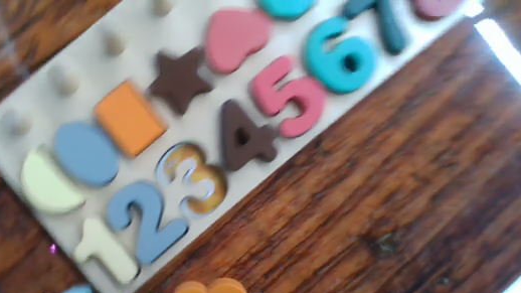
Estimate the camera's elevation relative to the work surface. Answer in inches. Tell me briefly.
The lens's height over the work surface is 11.5in.

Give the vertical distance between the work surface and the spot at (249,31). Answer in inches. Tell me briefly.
The spot at (249,31) is 0.6in above the work surface.

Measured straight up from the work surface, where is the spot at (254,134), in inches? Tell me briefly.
The spot at (254,134) is 0.6in above the work surface.

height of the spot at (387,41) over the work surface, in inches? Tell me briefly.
Measured up from the work surface, the spot at (387,41) is at 0.6in.

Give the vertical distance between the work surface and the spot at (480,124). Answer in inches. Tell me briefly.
Measured up from the work surface, the spot at (480,124) is at 0.0in.

